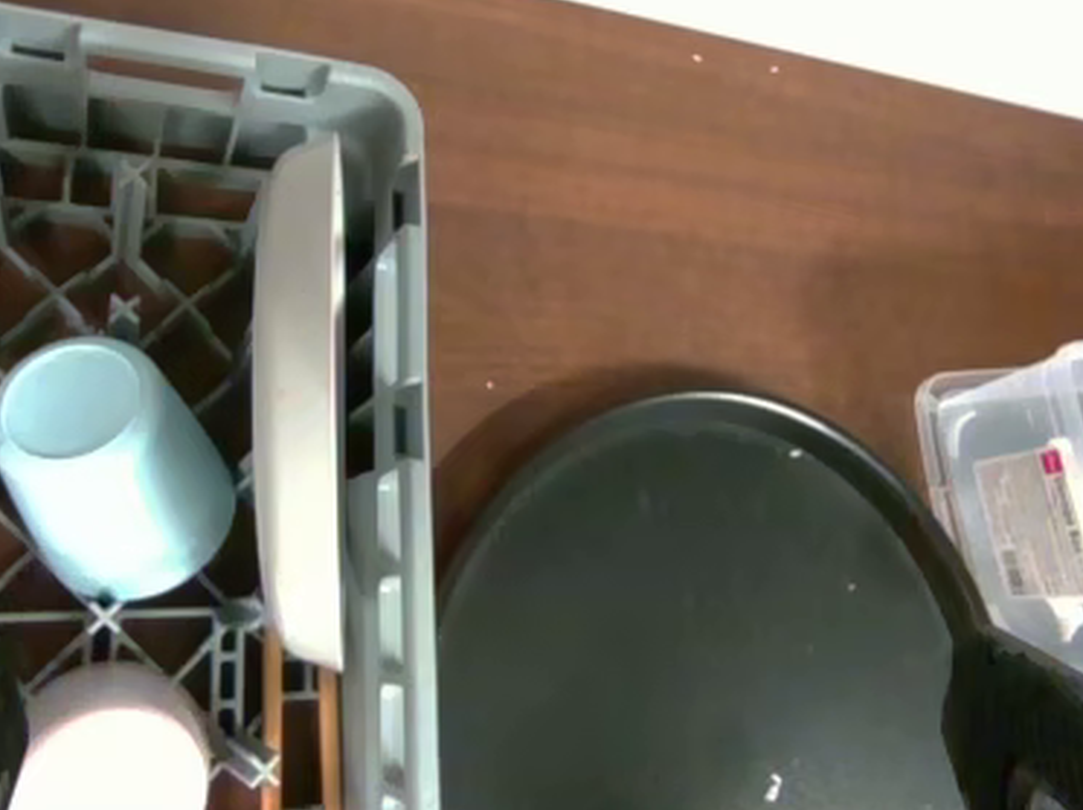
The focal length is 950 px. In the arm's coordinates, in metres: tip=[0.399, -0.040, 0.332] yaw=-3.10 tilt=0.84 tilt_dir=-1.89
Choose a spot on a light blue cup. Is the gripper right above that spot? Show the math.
Light blue cup: at (111, 465)
Spot straight below the gripper: (192, 666)
Offset right in the picture: about -0.039 m
Offset up in the picture: about 0.062 m
Picture right, in the arm's axes = (cos(yaw), sin(yaw)) = (cos(-3.10), sin(-3.10)) = (-0.999, -0.042)
Picture up, in the arm's axes = (-sin(yaw), cos(yaw)) = (0.042, -0.999)
Move = offset right * picture right + offset up * picture up = -0.039 * (-0.999, -0.042) + 0.062 * (0.042, -0.999) = (0.042, -0.060) m
Target = tip + move = (0.399, -0.040) + (0.042, -0.060) = (0.441, -0.100) m
Distance to move = sqrt(0.042^2 + (-0.060)^2) = 0.073 m
Lined up (within 0.02 m)? 0.073 >= 0.02, so no
